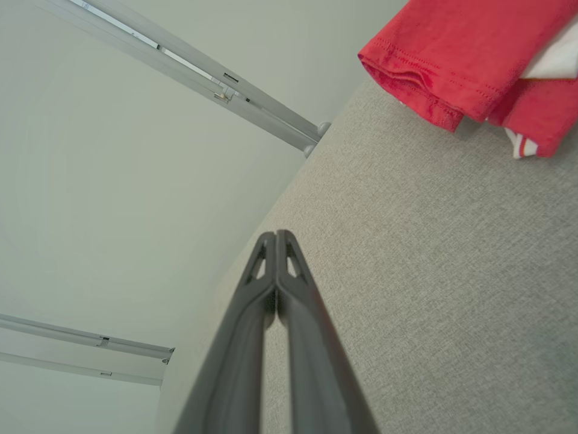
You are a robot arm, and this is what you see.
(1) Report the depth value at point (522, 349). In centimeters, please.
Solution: 16.2 cm
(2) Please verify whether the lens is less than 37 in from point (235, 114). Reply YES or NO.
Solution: YES
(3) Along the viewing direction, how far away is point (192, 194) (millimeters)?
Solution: 663 mm
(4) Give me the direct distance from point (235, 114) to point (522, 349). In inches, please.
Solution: 21.6 in
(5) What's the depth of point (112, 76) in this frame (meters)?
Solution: 0.505 m
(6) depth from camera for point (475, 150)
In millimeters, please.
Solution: 225 mm
